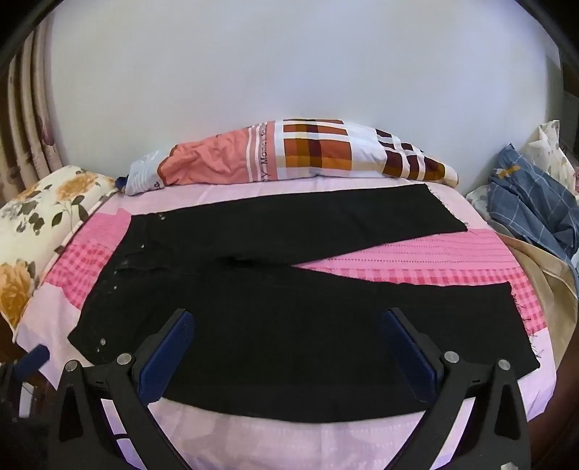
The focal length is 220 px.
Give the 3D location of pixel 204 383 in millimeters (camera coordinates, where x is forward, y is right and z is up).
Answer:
(202, -94, -153)

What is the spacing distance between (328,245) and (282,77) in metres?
0.499

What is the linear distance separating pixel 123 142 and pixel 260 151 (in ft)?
1.931

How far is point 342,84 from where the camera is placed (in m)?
0.503

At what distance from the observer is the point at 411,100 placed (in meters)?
0.504

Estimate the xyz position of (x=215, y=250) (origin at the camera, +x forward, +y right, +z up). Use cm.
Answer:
(34.5, -11.7, -0.7)

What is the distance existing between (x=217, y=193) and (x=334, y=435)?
0.532 metres

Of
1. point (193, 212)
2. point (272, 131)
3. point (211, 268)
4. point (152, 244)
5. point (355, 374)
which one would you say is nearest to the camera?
point (355, 374)

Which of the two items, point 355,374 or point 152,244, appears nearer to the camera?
point 355,374

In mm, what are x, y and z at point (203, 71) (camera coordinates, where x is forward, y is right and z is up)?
(474, -252, 518)

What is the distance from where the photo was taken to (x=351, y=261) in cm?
34.3

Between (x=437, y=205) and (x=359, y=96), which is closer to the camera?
(x=437, y=205)

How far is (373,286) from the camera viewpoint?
11.63 inches

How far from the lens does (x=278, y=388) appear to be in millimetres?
202

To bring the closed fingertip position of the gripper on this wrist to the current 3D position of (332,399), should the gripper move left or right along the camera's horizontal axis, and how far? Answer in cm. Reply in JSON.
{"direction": "right", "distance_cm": 4.4}

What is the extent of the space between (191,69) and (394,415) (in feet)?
2.865

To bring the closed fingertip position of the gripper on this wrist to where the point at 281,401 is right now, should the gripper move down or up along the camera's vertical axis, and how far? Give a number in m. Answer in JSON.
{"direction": "down", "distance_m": 0.125}

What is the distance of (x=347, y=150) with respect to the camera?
0.512 meters

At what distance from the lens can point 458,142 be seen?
56.5cm

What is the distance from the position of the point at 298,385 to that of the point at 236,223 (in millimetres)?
302

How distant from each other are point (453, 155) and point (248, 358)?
0.873 metres

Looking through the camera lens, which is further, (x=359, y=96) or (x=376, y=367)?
(x=359, y=96)

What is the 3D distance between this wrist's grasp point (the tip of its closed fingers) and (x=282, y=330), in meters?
0.138

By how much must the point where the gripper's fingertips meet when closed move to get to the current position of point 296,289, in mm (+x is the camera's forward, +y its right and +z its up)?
(163, 9, -20)

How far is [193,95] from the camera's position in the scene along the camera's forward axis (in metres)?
0.526

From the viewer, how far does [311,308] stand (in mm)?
271

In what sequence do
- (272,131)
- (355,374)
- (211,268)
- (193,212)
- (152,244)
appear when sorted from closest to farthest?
(355,374)
(211,268)
(152,244)
(193,212)
(272,131)
